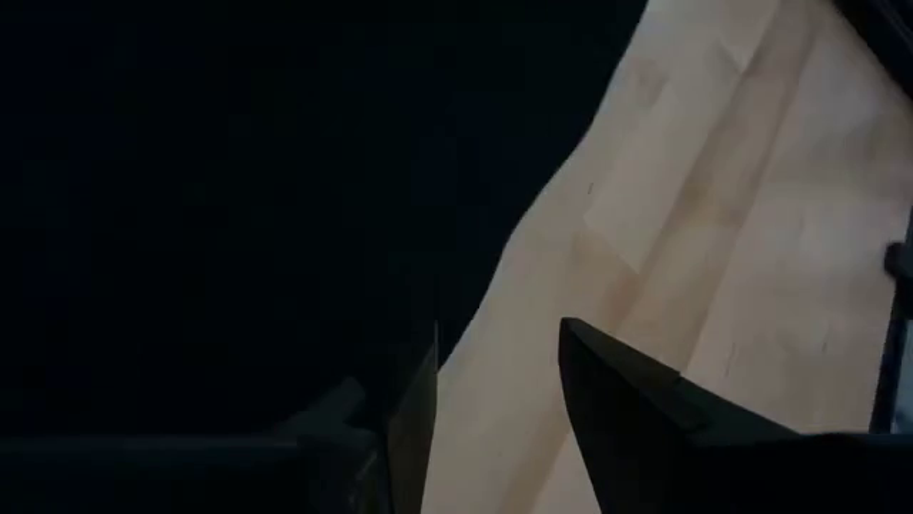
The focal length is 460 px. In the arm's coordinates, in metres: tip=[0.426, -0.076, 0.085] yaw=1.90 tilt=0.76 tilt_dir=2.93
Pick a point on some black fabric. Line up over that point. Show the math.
Black fabric: at (277, 169)
Spot straight below the gripper: (390, 363)
Offset right in the picture ~ -0.050 m
Offset up in the picture ~ 0.072 m
Picture right, in the arm's axes = (cos(yaw), sin(yaw)) = (cos(1.90), sin(1.90)) = (-0.323, 0.946)
Picture up, in the arm's axes = (-sin(yaw), cos(yaw)) = (-0.946, -0.323)
Move = offset right * picture right + offset up * picture up = -0.050 * (-0.323, 0.946) + 0.072 * (-0.946, -0.323) = (-0.052, -0.071) m
Goal = tip + move = (0.426, -0.076) + (-0.052, -0.071) = (0.374, -0.147) m
Distance to move = sqrt((-0.052)**2 + (-0.071)**2) = 0.088 m
Already lined up (within 0.02 m)? 0.088 >= 0.02, so no
